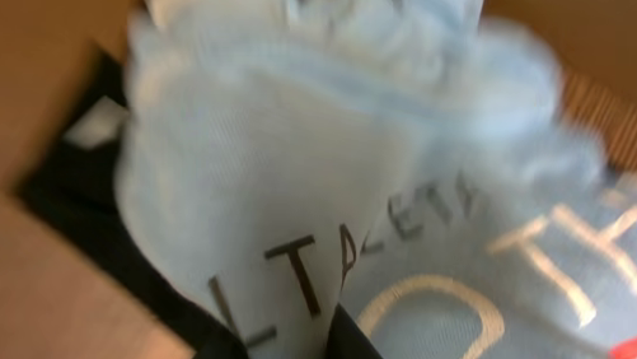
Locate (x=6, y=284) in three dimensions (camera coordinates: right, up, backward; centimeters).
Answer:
(-12.9, -4.4, -16.1)

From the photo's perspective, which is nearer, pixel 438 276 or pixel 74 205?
pixel 438 276

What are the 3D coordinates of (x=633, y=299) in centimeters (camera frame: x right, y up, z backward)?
(10.5, -4.0, -14.7)

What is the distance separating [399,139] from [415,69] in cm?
3.1

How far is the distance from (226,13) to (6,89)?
0.11 meters

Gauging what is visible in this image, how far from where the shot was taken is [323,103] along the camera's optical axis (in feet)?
0.52

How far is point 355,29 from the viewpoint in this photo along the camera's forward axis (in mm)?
170

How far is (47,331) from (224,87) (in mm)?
122

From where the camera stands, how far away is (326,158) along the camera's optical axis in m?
0.15

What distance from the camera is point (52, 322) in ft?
0.53

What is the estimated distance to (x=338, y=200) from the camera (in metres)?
0.15

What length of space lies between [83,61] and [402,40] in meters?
0.14

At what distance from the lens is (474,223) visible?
0.15m

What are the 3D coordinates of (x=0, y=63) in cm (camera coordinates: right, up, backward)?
(-14.8, 5.4, -17.8)

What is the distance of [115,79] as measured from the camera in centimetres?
18.0

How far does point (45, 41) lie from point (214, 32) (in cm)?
8.7

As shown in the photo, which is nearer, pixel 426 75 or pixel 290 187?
pixel 290 187

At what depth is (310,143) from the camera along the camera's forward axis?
0.15 metres

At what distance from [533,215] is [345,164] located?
6.8cm

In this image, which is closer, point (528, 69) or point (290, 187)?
point (290, 187)

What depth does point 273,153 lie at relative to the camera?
5.89 inches
